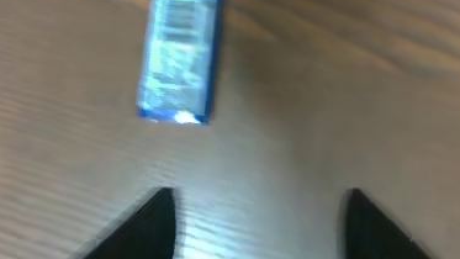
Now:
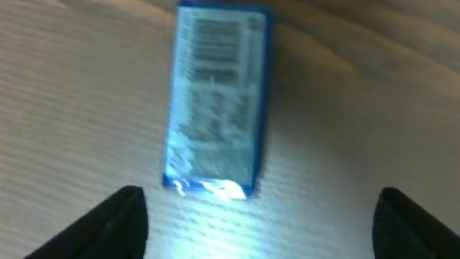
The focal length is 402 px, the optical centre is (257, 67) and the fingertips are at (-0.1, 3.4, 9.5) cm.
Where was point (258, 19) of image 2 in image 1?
[211, 0]
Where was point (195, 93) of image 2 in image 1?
[165, 50]
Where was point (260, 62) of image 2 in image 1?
[212, 29]
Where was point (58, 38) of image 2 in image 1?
[65, 16]
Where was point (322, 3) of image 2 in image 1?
out of view
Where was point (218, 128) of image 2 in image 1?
[182, 75]
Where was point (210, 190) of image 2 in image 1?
[174, 119]
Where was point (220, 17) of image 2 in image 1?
out of view
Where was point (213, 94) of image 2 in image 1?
[178, 51]
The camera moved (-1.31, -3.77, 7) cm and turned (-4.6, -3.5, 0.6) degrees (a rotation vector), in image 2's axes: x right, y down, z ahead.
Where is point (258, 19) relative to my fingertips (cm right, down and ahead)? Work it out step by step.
Same point in image 1: (211, 0)
Lens distortion: small
Corrected for the turn = (211, 0) rotated by (4.6, 3.5, -0.6) degrees = (234, -33)
Parallax in y = -33 − 19 = -52 px
Pixels from centre = -33 − 67 = -100 px
Depth = (focal length × move down − pixels from centre × move ahead) ÷ parallax = (402 × (-3.77) − (-100) × 7) ÷ (-52) = (-1515.54 − (-700)) ÷ (-52) = -815.54 ÷ (-52) = 15.7 cm
Right of the camera = (x − centre x) × depth ÷ focal length = (258 − 257) × 15.7 ÷ 402 = 0.0 cm
Down from the camera = (y − centre y) × depth ÷ focal length = (19 − 67) × 15.7 ÷ 402 = -1.9 cm
From the fingertips = (right, down, depth) − fingertips = (0.0, -1.9, 15.7) − (-0.1, 3.4, 9.5) = (0.1, -5.3, 6.2) cm
Between the fingers? no
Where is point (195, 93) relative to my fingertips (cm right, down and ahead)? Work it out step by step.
Same point in image 1: (165, 50)
Lens distortion: small
Corrected for the turn = (165, 50) rotated by (4.6, 3.5, -0.6) degrees = (190, 19)
Parallax in y = 19 − 93 = -74 px
Pixels from centre = 19 − 67 = -48 px
Depth = (focal length × move down − pixels from centre × move ahead) ÷ parallax = (402 × (-3.77) − (-48) × 7) ÷ (-74) = (-1515.54 − (-336)) ÷ (-74) = -1179.54 ÷ (-74) = 15.9 cm
Right of the camera = (x − centre x) × depth ÷ focal length = (195 − 257) × 15.9 ÷ 402 = -2.5 cm
Down from the camera = (y − centre y) × depth ÷ focal length = (93 − 67) × 15.9 ÷ 402 = 1.0 cm
From the fingertips = (right, down, depth) − fingertips = (-2.5, 1.0, 15.9) − (-0.1, 3.4, 9.5) = (-2.4, -2.4, 6.4) cm
Between the fingers? no
